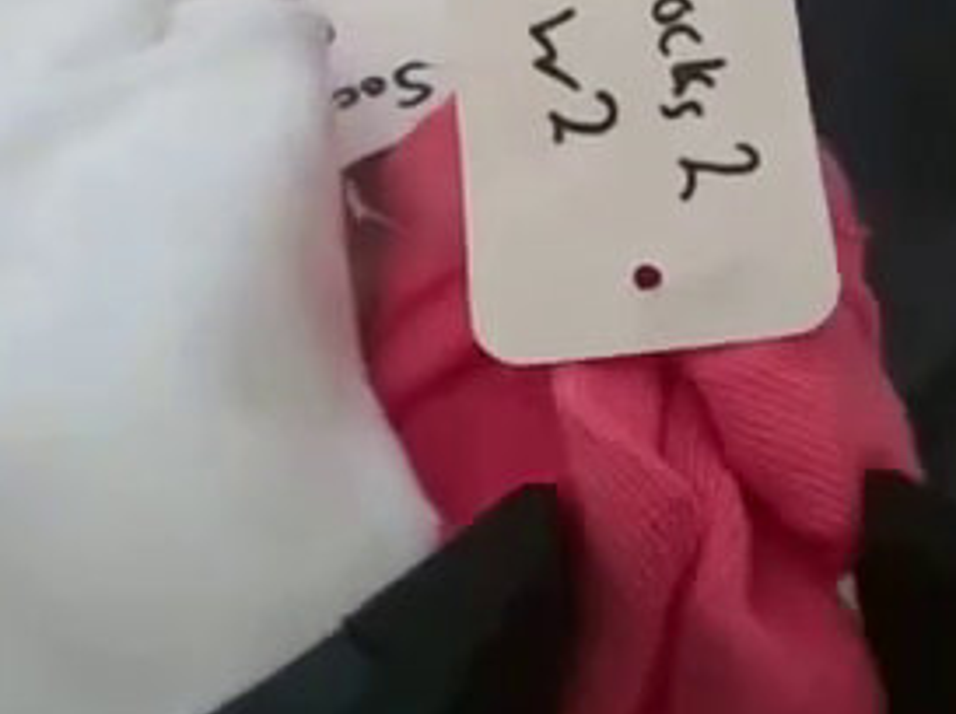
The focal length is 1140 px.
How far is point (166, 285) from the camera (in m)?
0.10
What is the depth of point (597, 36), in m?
0.11
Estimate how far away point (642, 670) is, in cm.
9.6
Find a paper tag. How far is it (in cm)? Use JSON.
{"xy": [646, 124], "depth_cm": 10.7}
